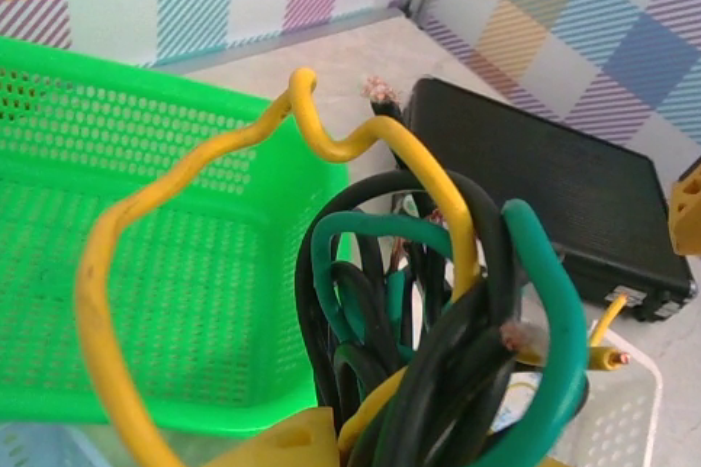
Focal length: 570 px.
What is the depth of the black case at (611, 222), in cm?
56.8
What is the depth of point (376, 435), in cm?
7.2
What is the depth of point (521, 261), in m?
0.071
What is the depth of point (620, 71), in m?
0.733
